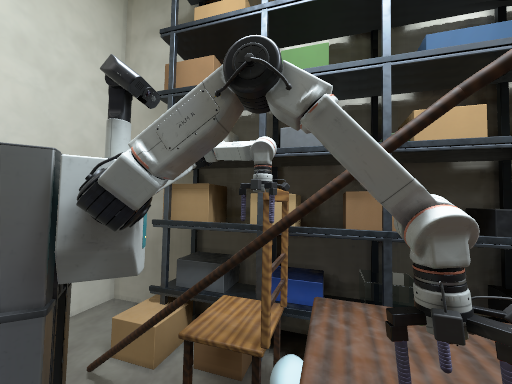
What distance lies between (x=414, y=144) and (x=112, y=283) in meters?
3.153

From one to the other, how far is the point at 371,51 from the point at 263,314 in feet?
6.904

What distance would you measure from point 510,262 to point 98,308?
3.513 meters

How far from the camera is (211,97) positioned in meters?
0.416

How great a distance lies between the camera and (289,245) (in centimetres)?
207.9

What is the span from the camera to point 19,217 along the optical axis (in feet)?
1.681

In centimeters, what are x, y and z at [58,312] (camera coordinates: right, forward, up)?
(-51.5, 60.6, -31.4)

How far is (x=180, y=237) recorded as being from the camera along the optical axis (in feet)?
7.957

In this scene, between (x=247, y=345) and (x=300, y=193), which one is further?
(x=300, y=193)

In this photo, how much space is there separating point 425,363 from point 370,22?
87.08 inches

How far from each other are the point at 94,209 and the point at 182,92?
175.8 centimetres

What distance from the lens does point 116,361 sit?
1617mm

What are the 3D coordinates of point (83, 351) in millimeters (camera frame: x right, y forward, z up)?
(-1272, 1715, -1176)

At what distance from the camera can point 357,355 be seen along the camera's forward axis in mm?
531

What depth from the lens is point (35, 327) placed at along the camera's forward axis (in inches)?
19.99

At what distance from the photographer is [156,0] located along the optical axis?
2678mm

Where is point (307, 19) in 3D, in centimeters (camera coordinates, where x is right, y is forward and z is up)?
(39.9, 180.4, 133.8)

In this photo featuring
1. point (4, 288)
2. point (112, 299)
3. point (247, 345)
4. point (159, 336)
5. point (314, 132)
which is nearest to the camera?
point (314, 132)

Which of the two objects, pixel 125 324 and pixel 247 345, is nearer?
pixel 247 345

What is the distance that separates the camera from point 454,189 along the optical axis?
1.729 metres

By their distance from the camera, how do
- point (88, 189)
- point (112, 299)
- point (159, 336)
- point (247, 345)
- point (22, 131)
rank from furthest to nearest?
point (112, 299) > point (22, 131) > point (159, 336) > point (247, 345) > point (88, 189)

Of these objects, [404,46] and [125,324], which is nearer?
[125,324]

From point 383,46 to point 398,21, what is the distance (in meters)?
0.587
